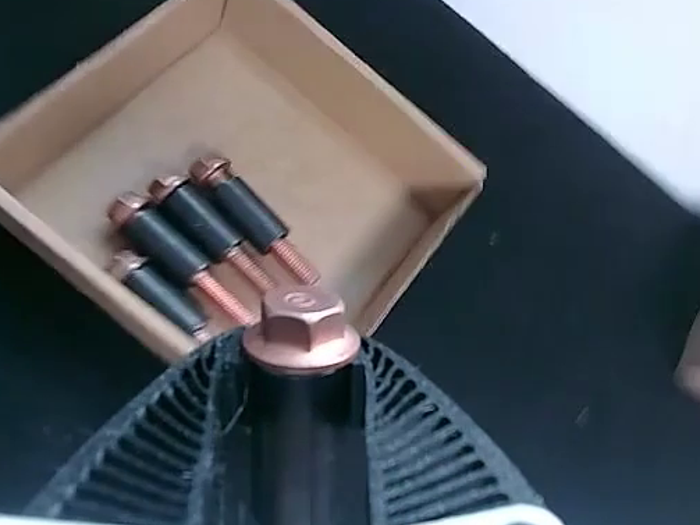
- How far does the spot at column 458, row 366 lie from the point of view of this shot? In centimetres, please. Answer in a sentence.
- The camera is separated from the spot at column 458, row 366 by 30.6 centimeters.
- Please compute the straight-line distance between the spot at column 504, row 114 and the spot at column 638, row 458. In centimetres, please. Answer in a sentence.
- A string stretched from the spot at column 504, row 114 to the spot at column 638, row 458 would measure 19.7 centimeters.
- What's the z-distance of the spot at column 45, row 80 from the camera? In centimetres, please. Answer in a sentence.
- The camera sees the spot at column 45, row 80 at a depth of 28.0 centimeters.
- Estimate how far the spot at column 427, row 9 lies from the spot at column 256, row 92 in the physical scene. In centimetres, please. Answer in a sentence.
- A string stretched from the spot at column 256, row 92 to the spot at column 427, row 9 would measure 12.8 centimeters.
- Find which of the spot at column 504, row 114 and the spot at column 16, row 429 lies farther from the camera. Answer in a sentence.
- Of the spot at column 504, row 114 and the spot at column 16, row 429, the camera is farther from the spot at column 504, row 114.
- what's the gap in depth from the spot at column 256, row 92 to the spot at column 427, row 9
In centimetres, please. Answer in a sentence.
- The camera's distance to the spot at column 427, row 9 is greater than its distance to the spot at column 256, row 92 by 5.9 centimeters.
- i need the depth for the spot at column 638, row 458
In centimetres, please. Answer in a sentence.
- The spot at column 638, row 458 lies at roughly 32.5 centimeters from the camera.
